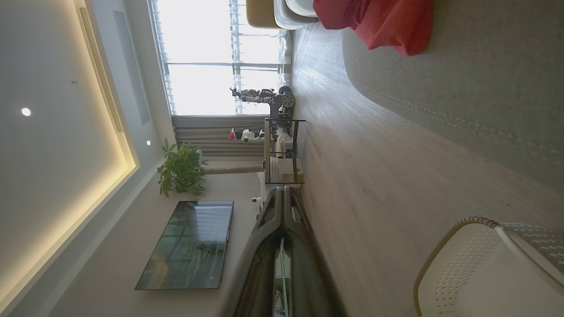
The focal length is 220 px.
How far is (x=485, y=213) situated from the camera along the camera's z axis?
461 mm

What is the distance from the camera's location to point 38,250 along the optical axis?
204.6 centimetres

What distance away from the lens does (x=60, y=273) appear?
206.9 centimetres

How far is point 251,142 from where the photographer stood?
388.9cm

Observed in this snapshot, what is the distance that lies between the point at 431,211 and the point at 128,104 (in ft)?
13.23

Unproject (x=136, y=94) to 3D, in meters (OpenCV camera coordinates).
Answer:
(-2.334, -1.022, 3.491)

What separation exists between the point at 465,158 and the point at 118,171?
3948mm

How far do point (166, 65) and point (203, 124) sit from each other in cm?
113.0

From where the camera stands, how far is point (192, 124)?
3.83 metres

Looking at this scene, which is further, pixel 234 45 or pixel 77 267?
pixel 234 45

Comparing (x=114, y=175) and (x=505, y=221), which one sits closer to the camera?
(x=505, y=221)

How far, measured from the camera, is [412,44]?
23.3 cm

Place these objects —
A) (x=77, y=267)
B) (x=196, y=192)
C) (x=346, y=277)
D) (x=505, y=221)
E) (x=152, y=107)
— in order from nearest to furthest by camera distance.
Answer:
(x=505, y=221), (x=346, y=277), (x=77, y=267), (x=196, y=192), (x=152, y=107)

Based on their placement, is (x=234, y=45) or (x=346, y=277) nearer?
(x=346, y=277)

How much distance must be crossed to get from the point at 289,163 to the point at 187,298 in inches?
65.07

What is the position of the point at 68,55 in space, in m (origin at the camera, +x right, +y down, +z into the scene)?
(-2.490, -1.193, 2.450)

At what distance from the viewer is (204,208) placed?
2.75 metres

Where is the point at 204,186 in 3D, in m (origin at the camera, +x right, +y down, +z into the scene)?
(-1.139, 0.423, 3.227)

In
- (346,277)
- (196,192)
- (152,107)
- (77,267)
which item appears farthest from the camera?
(152,107)

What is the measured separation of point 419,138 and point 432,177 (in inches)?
4.91

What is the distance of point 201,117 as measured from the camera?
148.88 inches

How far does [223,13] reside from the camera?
10.797 feet

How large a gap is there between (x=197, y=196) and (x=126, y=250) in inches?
39.18
